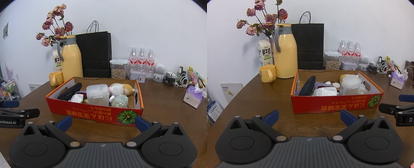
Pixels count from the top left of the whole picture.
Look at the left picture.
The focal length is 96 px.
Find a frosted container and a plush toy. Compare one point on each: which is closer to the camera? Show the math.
Frosted container: at (97, 94), depth ≈ 27.2 cm
Plush toy: at (121, 89), depth ≈ 33.9 cm
Comparison: 27.2 < 33.9
Answer: frosted container
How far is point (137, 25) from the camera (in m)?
0.53
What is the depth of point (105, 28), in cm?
60.1
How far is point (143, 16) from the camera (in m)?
0.48
